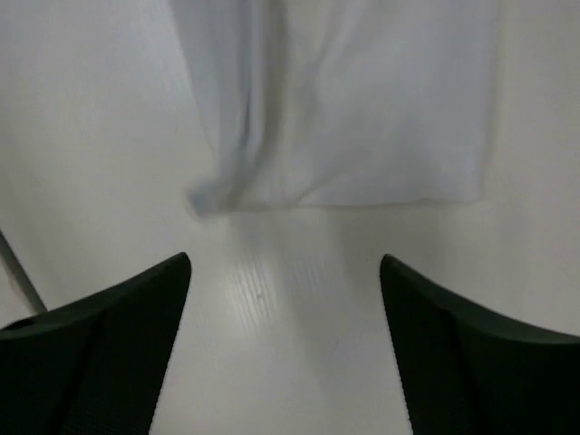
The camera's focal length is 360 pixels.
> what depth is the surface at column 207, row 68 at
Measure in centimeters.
about 21.2 centimeters
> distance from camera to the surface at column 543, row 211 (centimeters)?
about 21.9 centimeters
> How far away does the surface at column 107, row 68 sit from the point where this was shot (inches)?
about 8.7 inches
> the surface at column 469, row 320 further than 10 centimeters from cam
no
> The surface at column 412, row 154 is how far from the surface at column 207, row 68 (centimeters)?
about 13.4 centimeters
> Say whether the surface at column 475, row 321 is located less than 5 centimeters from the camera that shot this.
no
